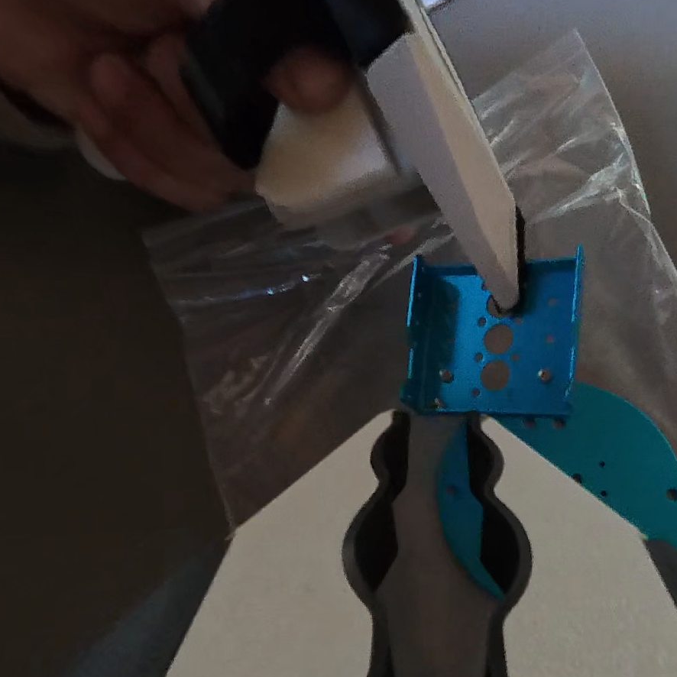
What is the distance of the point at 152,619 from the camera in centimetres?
8.0

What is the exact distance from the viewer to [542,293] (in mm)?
161

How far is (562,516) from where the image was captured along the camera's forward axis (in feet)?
0.299

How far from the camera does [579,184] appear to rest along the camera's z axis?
0.789 feet

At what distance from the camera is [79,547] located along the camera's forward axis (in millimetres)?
203

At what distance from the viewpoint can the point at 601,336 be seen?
0.208 meters
